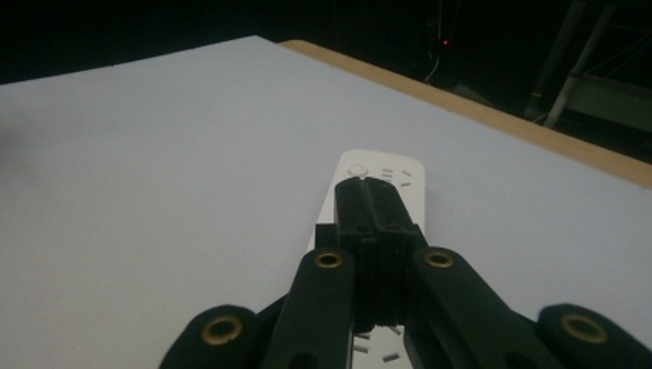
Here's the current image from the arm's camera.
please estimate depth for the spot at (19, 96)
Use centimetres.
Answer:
About 38.9 cm.
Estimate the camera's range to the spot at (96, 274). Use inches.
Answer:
Around 8.1 in.
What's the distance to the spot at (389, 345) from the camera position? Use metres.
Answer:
0.151 m or so.
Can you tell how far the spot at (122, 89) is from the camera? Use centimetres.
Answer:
The depth is 42.0 cm.
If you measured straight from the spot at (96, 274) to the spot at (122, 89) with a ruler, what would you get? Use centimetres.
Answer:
Roughly 29.9 cm.
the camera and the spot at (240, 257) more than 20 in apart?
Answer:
No
